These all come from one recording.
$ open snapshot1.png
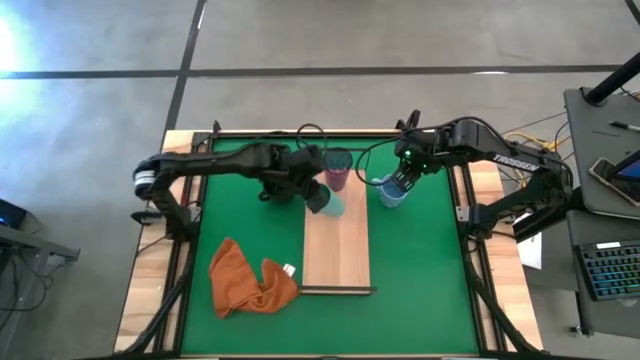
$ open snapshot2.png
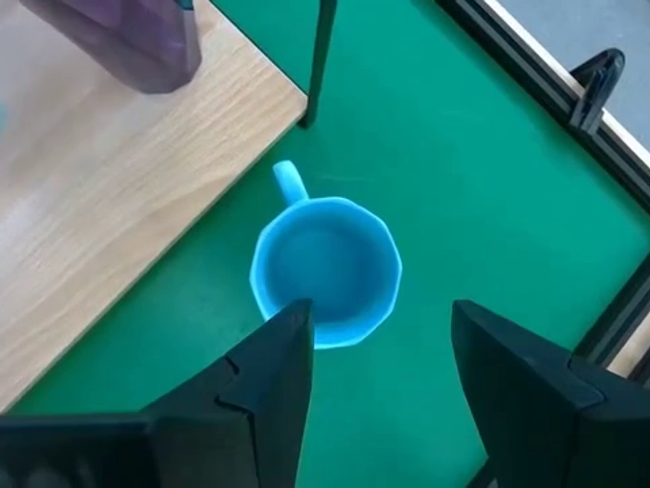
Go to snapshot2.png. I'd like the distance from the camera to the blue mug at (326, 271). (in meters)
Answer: The blue mug at (326, 271) lies at roughly 0.349 m from the camera.
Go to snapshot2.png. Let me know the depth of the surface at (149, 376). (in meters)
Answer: Measured from the camera, the surface at (149, 376) is 0.341 m away.
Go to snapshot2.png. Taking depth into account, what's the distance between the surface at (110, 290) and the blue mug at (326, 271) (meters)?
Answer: A string stretched from the surface at (110, 290) to the blue mug at (326, 271) would measure 0.152 m.
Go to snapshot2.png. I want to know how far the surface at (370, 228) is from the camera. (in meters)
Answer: From the lens, the surface at (370, 228) is about 0.279 m away.
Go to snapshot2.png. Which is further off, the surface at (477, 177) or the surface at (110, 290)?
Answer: Between the surface at (477, 177) and the surface at (110, 290), the one lying at greater depth is the surface at (477, 177).
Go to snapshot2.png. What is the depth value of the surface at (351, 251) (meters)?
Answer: The surface at (351, 251) lies at roughly 0.346 m from the camera.
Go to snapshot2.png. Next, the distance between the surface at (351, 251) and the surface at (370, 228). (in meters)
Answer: A string stretched from the surface at (351, 251) to the surface at (370, 228) would measure 0.069 m.
